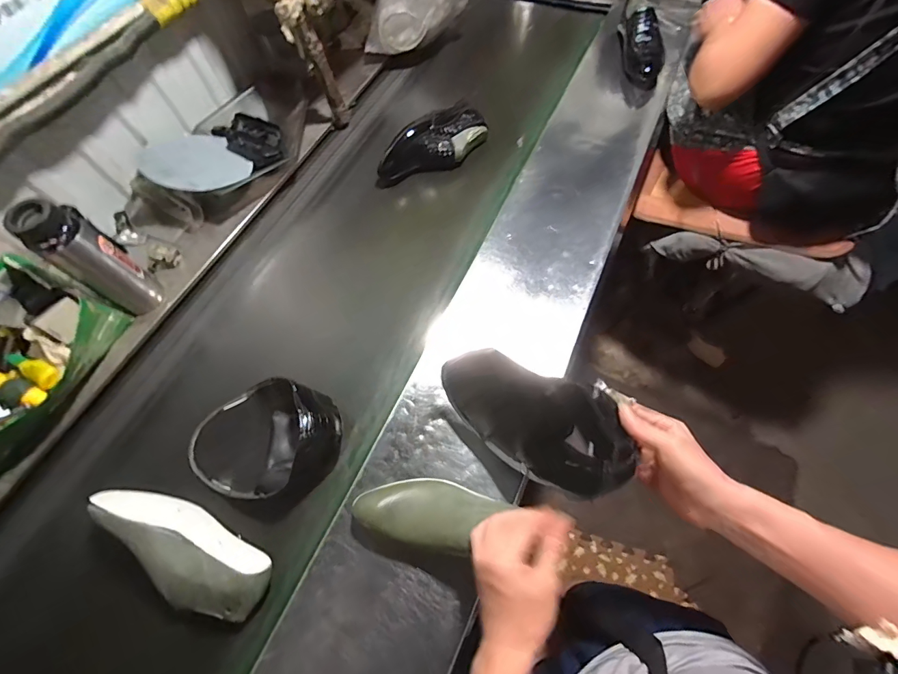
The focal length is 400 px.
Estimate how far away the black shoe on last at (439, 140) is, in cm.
87.7
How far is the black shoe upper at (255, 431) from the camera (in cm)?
59.4
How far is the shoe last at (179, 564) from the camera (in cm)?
52.8
